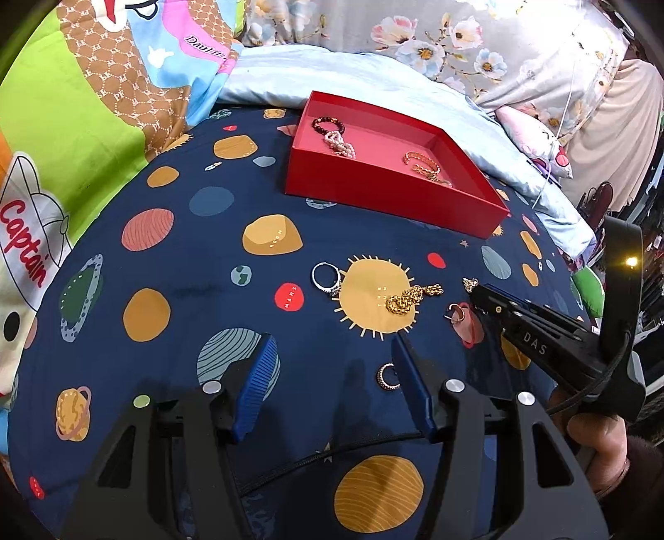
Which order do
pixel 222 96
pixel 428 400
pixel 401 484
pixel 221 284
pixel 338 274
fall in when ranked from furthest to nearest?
pixel 222 96 > pixel 338 274 > pixel 221 284 > pixel 401 484 > pixel 428 400

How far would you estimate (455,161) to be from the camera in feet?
1.10

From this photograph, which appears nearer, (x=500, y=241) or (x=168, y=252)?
(x=168, y=252)

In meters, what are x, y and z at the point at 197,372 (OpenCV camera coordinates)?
(-0.074, 0.056, 0.119)

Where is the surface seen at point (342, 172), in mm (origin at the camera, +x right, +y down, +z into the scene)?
(9, -83, 205)

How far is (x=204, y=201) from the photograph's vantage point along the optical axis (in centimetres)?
19.7

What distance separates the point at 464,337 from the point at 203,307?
0.19m

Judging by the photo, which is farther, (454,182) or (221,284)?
(454,182)

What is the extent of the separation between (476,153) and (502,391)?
0.44 meters

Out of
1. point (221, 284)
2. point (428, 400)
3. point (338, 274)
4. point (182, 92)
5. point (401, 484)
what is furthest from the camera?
point (182, 92)

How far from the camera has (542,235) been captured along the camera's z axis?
0.36 m

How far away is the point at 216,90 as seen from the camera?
31.1 cm

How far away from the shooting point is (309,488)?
0.10 metres

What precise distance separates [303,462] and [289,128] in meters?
0.38

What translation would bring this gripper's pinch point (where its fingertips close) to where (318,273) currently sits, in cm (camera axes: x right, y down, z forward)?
(-1.0, -3.2, 4.9)

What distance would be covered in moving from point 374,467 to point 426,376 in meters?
0.08

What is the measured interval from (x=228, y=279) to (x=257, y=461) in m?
0.11

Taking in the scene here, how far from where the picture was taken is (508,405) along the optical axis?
0.07 m

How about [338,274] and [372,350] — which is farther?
[338,274]

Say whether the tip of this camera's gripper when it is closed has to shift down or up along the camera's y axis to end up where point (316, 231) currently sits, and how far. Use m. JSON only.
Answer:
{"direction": "up", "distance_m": 0.066}

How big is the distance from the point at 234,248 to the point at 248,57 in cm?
71.2

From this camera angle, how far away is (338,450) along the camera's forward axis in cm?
11.3

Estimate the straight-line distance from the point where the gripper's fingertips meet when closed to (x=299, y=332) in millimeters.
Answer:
28

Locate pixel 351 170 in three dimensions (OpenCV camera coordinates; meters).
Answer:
(0.016, -0.084, 0.203)

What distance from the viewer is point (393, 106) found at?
435 mm

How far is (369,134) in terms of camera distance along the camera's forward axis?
0.37 m

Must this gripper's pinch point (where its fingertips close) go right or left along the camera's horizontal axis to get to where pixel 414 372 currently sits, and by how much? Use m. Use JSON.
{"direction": "right", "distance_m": 0.031}
